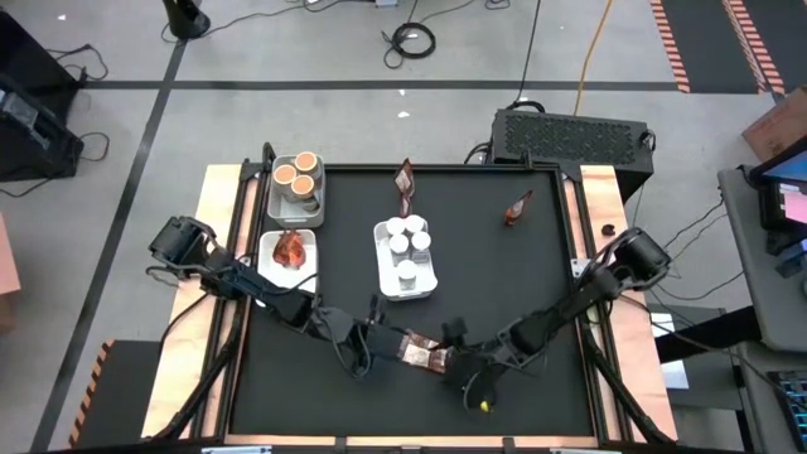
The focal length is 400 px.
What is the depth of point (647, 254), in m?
0.655
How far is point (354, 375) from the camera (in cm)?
81.5
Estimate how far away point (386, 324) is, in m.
0.838
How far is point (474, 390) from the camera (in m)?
0.840
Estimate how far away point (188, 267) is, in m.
0.665
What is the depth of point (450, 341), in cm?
87.5
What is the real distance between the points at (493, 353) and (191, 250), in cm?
57.6
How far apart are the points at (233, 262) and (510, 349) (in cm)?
53.0
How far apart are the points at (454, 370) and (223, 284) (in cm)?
53.3
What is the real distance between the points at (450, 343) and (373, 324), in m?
0.196
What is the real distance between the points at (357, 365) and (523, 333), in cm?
33.7
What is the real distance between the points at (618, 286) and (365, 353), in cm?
46.1
